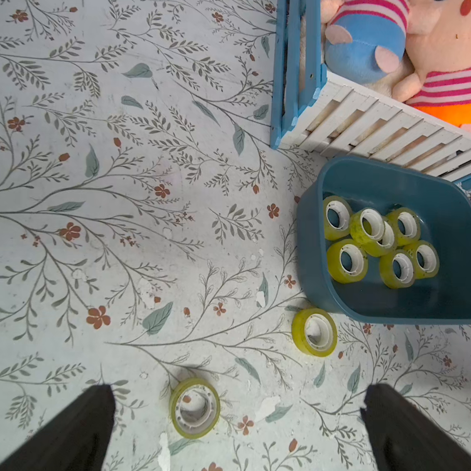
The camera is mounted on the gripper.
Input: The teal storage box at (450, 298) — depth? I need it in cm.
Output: 37.7 cm
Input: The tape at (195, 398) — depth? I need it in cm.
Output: 25.5 cm
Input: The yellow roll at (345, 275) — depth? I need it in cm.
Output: 33.2 cm
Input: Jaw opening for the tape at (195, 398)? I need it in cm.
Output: 4.3 cm
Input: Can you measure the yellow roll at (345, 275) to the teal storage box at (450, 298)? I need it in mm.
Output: 169 mm
